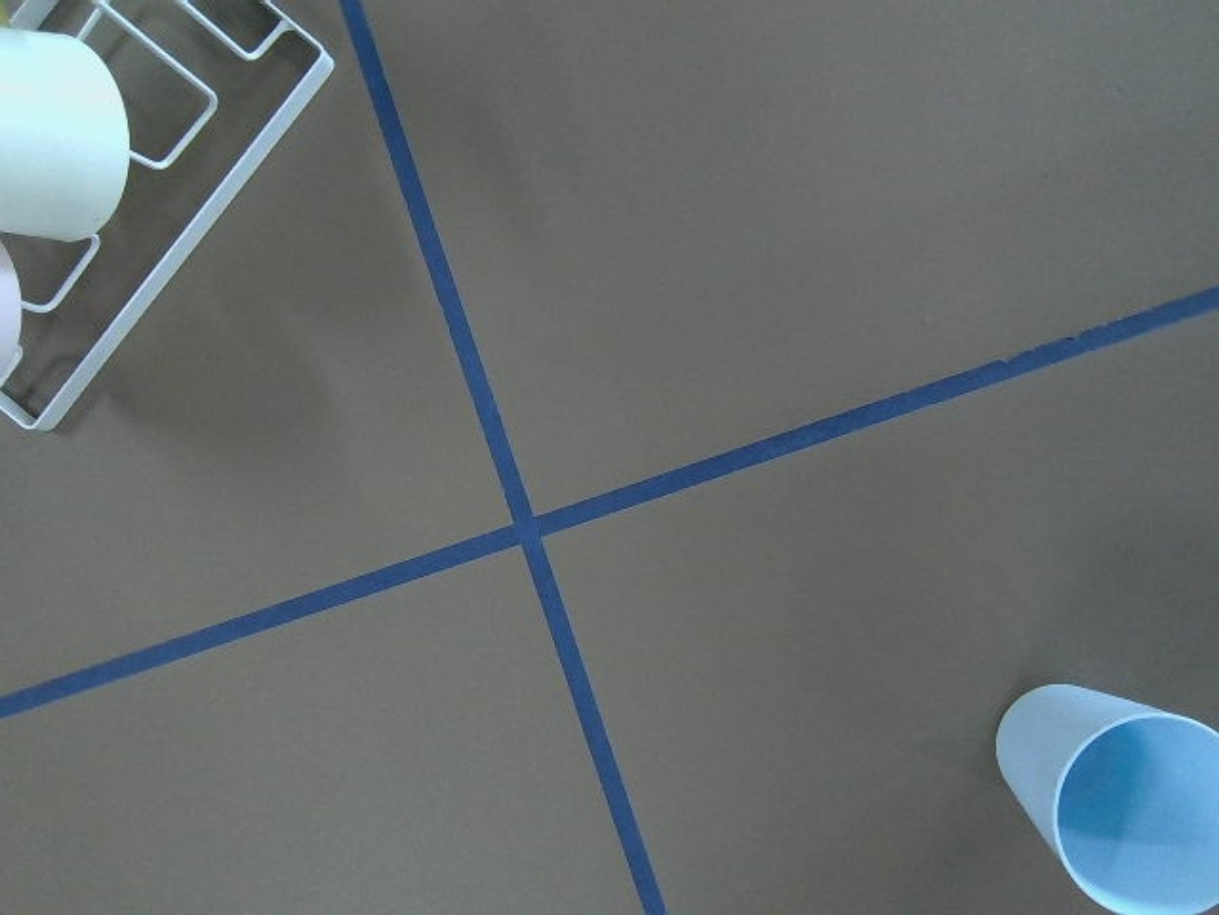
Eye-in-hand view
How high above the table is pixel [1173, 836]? Its height is 4.7 cm.
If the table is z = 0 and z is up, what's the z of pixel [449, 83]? It's 0.0 cm up.
